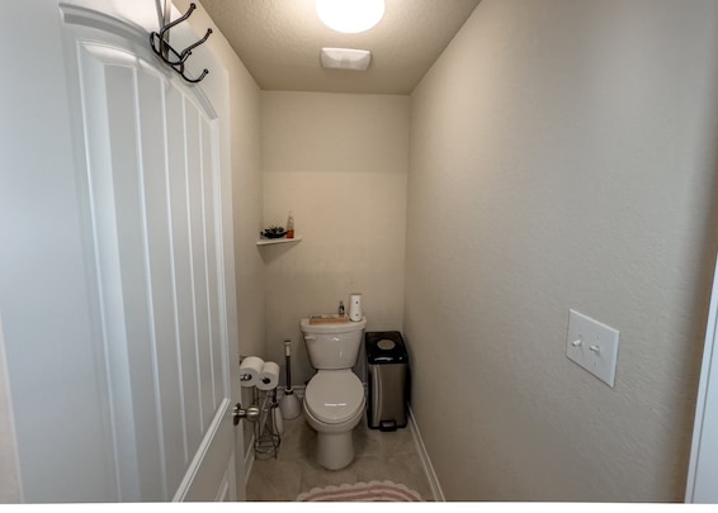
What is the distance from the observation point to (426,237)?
69.9 inches

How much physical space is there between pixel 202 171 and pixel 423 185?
4.33 feet

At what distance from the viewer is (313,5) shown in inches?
45.7

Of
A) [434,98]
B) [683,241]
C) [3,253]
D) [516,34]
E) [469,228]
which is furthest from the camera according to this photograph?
[434,98]

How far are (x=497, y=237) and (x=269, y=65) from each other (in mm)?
1549

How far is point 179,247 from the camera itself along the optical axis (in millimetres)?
690

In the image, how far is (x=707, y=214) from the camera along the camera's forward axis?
0.46 m

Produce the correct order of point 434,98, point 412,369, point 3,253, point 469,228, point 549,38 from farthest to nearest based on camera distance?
point 412,369
point 434,98
point 469,228
point 549,38
point 3,253

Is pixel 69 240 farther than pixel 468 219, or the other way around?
pixel 468 219

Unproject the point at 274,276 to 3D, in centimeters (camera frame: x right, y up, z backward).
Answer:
(-61, -14, -228)

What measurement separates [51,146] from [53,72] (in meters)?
0.09

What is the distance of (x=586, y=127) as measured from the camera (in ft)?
2.16

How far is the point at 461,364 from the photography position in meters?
1.32

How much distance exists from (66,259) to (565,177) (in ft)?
3.13

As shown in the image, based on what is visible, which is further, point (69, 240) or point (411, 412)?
point (411, 412)

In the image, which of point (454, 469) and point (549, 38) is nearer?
point (549, 38)

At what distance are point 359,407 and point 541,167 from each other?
61.3 inches

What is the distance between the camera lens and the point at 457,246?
4.41 feet

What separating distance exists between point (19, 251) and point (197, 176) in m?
0.49

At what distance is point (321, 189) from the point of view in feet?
7.23

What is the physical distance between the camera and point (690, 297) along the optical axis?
0.48m

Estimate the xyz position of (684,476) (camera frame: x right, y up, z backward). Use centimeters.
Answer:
(56, -37, -52)

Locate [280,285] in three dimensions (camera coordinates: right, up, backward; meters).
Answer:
(-0.57, -0.21, -2.29)
